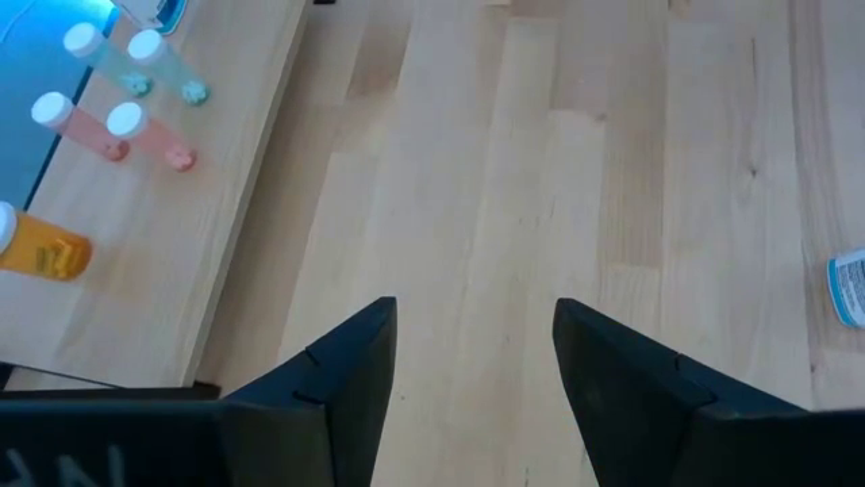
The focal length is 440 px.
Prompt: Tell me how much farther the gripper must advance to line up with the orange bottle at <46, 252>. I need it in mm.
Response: 204 millimeters.

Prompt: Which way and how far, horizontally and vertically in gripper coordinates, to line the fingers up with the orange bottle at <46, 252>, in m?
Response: Left 0.301 meters, down 0.057 meters.

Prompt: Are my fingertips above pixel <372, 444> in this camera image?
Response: Yes.

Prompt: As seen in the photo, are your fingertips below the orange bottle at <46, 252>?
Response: Yes.

